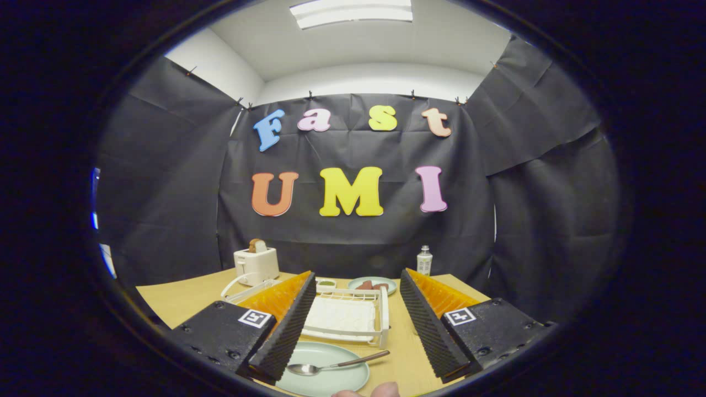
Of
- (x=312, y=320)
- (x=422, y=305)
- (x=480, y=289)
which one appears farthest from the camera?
(x=480, y=289)

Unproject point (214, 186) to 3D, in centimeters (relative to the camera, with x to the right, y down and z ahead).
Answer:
(-96.5, -12.5, 89.7)

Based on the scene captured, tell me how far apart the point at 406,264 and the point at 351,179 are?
2.048 ft

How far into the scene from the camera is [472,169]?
946mm

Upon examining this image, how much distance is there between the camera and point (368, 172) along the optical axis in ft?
3.241

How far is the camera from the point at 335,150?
3.288 feet

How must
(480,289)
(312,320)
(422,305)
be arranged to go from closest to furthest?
(422,305), (312,320), (480,289)

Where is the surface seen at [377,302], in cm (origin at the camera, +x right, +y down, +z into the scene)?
(6.0, 35.5, 46.5)

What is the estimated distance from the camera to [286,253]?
0.907 m

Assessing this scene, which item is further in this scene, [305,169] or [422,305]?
[305,169]

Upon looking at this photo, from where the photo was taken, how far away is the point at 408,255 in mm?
900

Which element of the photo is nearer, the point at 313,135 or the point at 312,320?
the point at 312,320

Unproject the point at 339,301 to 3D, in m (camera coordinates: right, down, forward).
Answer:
(-0.059, 0.360, 0.475)

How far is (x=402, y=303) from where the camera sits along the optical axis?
46.7 centimetres

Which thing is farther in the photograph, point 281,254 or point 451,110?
point 451,110

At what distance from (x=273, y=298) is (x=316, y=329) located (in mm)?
273

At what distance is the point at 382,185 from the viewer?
97.7 centimetres

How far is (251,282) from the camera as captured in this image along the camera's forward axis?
0.522 meters

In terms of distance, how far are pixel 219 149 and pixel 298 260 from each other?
3.321ft

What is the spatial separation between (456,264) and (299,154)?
1.209m

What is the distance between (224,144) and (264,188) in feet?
1.793

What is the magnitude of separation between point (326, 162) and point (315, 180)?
129 mm

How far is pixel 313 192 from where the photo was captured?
38.09 inches
